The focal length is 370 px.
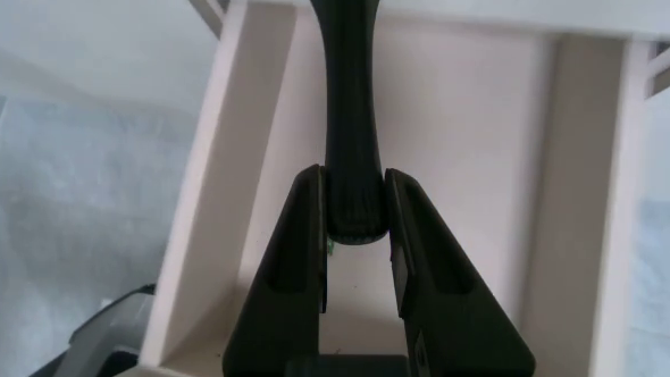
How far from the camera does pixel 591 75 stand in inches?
13.62

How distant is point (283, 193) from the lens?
453 mm

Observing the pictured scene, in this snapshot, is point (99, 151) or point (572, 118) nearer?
point (572, 118)

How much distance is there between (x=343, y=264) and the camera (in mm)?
448

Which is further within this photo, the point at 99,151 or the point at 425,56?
the point at 99,151

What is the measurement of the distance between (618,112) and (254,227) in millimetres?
372

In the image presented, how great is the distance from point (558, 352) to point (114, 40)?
0.543 m

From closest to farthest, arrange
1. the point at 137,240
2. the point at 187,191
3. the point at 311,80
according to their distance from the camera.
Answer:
the point at 187,191
the point at 311,80
the point at 137,240

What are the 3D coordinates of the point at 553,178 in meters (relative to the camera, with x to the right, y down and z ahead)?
(0.234, -0.010, 0.399)

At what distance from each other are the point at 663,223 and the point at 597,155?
630 mm

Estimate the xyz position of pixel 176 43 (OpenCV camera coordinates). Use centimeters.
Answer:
(-16.2, -14.8, 37.5)

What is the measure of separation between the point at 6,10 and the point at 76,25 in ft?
0.255

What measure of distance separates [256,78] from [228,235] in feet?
0.545

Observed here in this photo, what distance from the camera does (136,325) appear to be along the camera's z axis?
598 millimetres

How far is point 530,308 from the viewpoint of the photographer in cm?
39.9

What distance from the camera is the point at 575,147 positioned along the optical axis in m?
0.361

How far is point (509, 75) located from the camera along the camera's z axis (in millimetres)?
441

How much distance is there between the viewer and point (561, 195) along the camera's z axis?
0.376 metres

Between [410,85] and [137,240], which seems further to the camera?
[137,240]

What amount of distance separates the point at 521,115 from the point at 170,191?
819 millimetres

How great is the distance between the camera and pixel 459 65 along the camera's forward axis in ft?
1.470

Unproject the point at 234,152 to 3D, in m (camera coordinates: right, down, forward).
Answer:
(-0.100, -0.035, 0.367)

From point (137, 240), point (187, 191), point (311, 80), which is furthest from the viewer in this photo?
point (137, 240)
